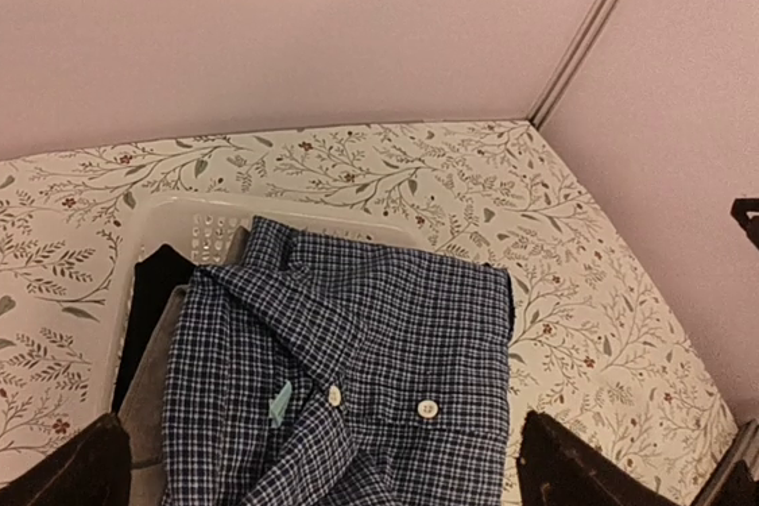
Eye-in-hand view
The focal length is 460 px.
So in this frame, is the dark blue checked shirt at (388,339) off to the left or the right of the gripper? Return JSON.
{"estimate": "right"}
To bring the dark blue checked shirt at (388,339) to the dark garment at (163,271), is the motion to the right or to the left in the image? Return JSON.
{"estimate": "left"}
